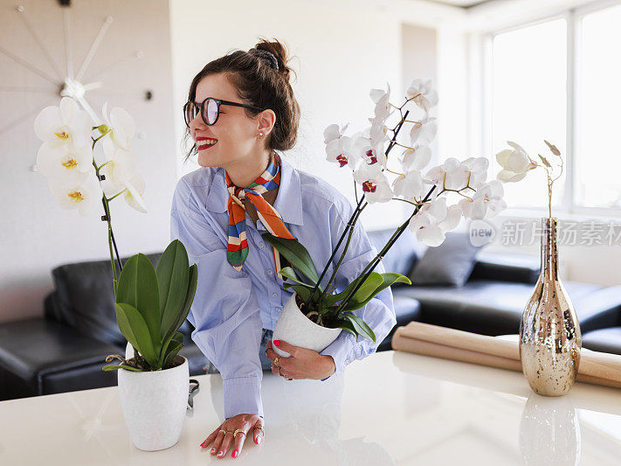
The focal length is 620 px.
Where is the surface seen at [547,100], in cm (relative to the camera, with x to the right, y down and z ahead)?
(209, -116, 545)

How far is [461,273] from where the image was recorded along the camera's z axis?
4452 millimetres

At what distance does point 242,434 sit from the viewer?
3.24 ft

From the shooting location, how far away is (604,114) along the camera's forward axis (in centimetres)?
498

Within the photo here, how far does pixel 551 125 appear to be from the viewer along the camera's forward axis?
5.43 m

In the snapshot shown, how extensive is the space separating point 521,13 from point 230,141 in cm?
485

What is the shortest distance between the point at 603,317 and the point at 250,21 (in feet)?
9.89

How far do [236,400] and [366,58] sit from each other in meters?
4.44

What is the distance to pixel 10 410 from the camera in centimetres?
116

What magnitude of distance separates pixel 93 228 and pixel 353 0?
2583 millimetres

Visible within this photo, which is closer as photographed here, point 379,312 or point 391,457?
point 391,457

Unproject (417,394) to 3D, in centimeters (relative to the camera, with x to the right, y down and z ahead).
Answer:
(21, 32, 121)

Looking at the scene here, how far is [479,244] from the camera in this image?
462cm

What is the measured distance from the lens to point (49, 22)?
3.52 metres

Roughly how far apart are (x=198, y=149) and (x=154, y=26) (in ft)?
9.88

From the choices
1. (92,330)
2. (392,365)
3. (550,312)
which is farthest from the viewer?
(92,330)

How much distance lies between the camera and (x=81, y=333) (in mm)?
3250

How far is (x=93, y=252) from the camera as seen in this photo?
380 cm

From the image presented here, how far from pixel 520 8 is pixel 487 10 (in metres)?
0.26

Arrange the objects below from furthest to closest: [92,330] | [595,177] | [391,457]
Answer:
[595,177], [92,330], [391,457]

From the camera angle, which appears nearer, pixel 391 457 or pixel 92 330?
pixel 391 457

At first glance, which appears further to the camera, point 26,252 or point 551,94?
point 551,94

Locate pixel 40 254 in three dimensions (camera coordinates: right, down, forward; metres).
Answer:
(-1.56, 0.13, 3.60)
